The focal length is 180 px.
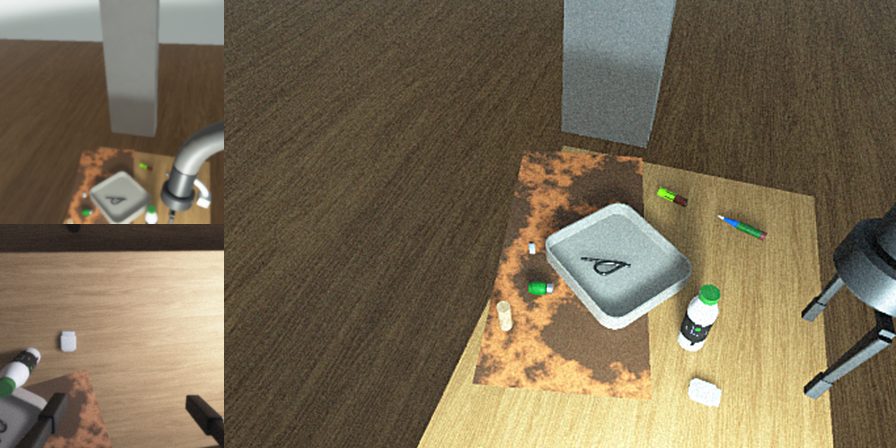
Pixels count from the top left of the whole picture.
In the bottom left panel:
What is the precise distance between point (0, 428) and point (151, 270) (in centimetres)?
52.9

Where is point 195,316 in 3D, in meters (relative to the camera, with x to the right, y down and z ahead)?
(0.209, -0.048, 0.436)

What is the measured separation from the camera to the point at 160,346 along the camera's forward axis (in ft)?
1.461

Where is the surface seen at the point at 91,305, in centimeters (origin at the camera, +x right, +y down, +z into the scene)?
(-4.7, -6.8, 39.6)

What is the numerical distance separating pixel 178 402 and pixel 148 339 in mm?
218

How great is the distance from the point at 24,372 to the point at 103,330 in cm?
18.5

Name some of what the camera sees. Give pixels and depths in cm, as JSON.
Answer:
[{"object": "bottle", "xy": [16, 372], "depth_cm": 30.1}, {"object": "plug", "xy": [68, 341], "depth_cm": 40.1}]

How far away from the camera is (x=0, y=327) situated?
0.383m

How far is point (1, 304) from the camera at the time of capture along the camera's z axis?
1.217ft

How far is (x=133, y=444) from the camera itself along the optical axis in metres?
0.518

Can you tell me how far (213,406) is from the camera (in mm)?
520

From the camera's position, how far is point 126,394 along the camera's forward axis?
469mm

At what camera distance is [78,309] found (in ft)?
1.294

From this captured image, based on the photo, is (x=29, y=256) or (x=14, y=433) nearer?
(x=29, y=256)

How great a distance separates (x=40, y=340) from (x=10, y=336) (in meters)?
0.064

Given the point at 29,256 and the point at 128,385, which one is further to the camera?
the point at 128,385

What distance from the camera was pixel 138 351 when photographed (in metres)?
0.441
